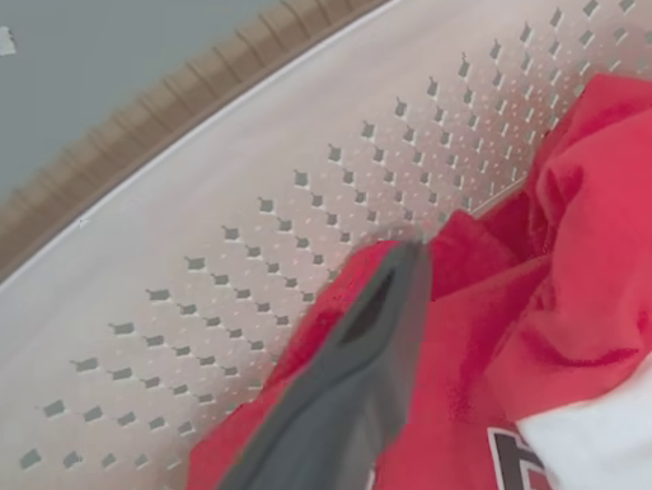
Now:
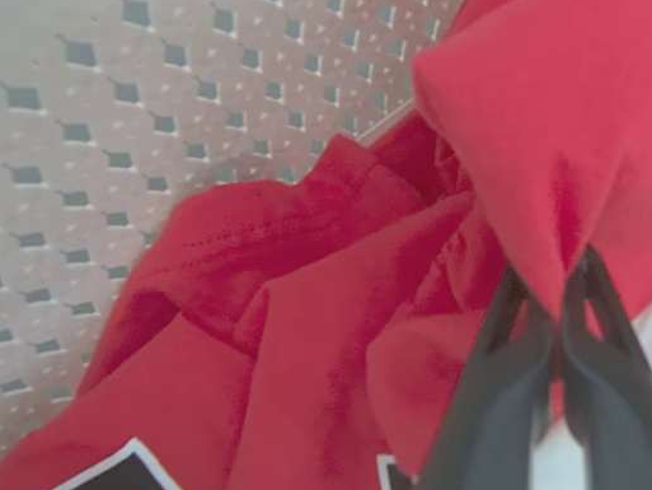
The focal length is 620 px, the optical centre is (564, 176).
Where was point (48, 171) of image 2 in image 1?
[296, 223]
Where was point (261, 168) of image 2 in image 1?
[405, 230]
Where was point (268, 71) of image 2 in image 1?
[425, 165]
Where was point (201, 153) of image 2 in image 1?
[374, 218]
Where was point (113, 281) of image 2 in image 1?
[304, 303]
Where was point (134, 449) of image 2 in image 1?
hidden
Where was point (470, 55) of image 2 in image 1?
[571, 164]
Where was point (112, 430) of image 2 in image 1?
hidden
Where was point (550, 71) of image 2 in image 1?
[619, 176]
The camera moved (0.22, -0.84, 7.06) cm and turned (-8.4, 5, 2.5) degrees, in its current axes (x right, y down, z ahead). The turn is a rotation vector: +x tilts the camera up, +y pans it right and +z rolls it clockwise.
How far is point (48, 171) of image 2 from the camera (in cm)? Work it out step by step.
Match in image 1: (296, 223)
Lens distortion: too large to triangulate
Depth ~ 12.7 cm
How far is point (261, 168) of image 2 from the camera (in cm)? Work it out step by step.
Match in image 1: (405, 230)
Lens distortion: small
Without the rotation = (405, 230) rotated by (8.4, -5, -2.5) degrees = (347, 147)
Parallax in x = 347 - 261 = 86 px
Pixels from centre = 347 - 564 = -217 px
Depth = (focal length * move right - pixels from centre * move ahead) / parallax = (620 * 0.22 - (-217) * 7.06) / 86 = (136.4 - (-1532.02)) / 86 = 1668.42 / 86 = 19.4 cm
